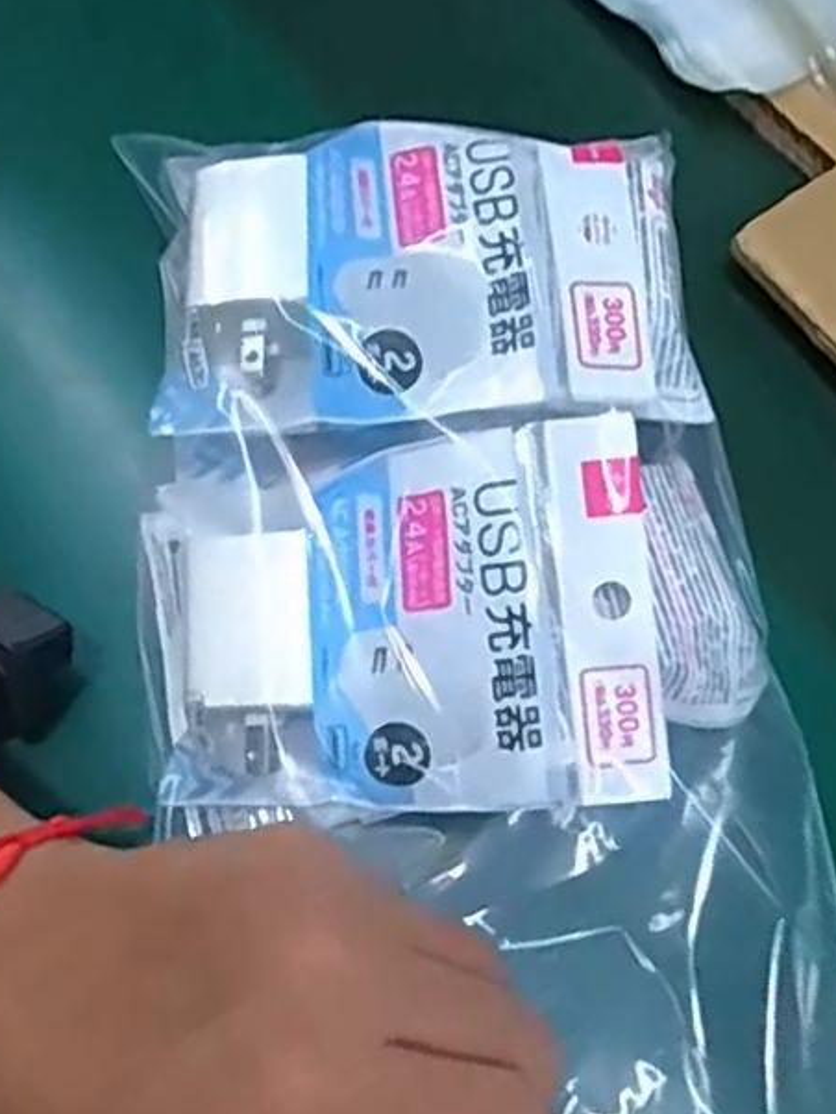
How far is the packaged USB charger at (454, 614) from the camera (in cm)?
28.1
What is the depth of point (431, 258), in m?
0.28
